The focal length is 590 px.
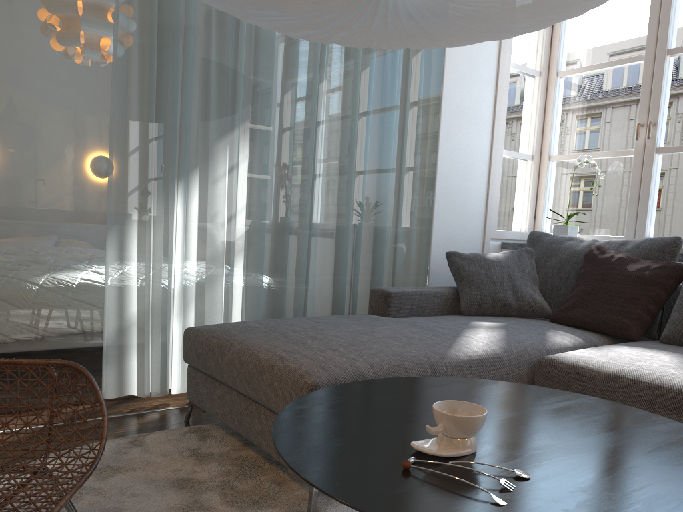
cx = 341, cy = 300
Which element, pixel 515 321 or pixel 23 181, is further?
pixel 515 321

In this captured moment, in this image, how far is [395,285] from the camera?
3305 millimetres

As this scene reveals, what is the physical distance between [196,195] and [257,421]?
3.67ft

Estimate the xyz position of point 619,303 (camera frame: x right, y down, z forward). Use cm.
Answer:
(122, 1, 260)

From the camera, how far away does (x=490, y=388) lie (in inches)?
55.5

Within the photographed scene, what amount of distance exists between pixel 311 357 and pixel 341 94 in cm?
162

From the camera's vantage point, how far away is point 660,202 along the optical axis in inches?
2225

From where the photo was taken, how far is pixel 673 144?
55361 millimetres

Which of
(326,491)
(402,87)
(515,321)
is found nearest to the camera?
(326,491)

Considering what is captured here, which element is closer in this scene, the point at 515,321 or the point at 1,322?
the point at 1,322

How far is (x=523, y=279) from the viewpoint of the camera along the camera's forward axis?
303 cm

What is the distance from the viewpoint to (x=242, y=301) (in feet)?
9.04

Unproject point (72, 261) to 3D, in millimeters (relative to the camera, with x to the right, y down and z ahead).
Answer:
(-1048, -151, 2297)

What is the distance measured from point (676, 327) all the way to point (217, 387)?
1836 mm

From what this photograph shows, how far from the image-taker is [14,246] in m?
2.17

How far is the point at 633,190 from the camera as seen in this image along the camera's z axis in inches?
134

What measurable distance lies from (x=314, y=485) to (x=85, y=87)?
2.01m

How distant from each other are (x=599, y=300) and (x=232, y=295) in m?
1.67

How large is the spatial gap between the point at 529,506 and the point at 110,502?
133cm

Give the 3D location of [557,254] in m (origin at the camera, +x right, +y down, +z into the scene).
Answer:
(1.13, -0.24, 3.09)

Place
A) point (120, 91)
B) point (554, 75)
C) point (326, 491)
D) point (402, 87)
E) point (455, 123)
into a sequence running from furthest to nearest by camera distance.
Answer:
point (554, 75)
point (455, 123)
point (402, 87)
point (120, 91)
point (326, 491)

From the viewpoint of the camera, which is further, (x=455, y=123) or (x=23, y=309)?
(x=455, y=123)

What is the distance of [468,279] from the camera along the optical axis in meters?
3.01
